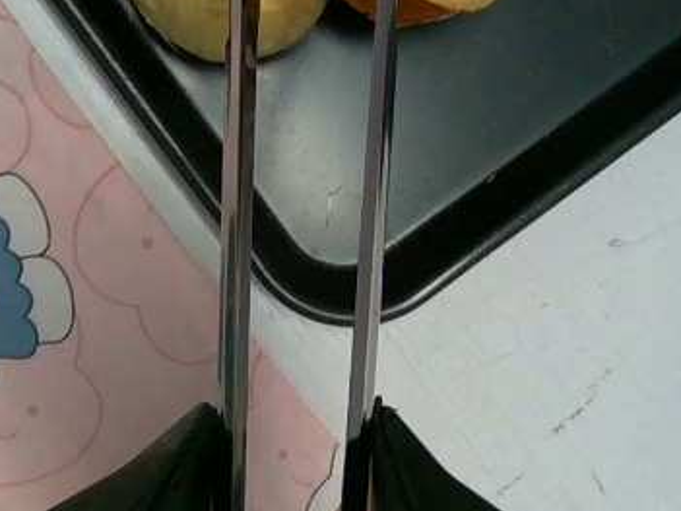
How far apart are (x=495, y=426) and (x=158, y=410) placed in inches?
4.99

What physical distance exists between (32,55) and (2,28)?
1.1 centimetres

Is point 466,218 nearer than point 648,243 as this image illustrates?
Yes

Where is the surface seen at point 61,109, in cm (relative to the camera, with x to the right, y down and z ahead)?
(-8.8, -4.5, 24.3)

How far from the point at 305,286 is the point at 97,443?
91mm

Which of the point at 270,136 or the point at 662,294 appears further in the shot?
the point at 662,294

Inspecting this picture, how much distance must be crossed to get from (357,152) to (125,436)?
0.13 meters

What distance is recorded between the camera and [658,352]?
0.979 feet

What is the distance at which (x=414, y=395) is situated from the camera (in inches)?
10.99

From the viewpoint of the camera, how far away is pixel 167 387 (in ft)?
0.85

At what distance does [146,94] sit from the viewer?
0.23 metres

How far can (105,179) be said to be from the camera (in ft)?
0.81

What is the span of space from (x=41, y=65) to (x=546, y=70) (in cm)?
16.8

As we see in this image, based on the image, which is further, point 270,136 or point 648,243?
point 648,243

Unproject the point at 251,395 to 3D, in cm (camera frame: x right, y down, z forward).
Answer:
(-3.2, 5.0, 26.6)

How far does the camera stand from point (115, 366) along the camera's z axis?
0.837 feet

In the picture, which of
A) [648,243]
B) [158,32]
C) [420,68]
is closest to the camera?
[158,32]

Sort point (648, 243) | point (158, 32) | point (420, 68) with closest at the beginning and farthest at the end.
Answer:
point (158, 32) → point (420, 68) → point (648, 243)

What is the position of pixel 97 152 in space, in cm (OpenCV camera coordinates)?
(-7.8, -3.3, 24.6)

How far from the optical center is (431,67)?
265 millimetres

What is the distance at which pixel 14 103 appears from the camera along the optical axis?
0.24m

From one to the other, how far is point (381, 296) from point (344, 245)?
0.079ft

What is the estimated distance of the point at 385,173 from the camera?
264mm
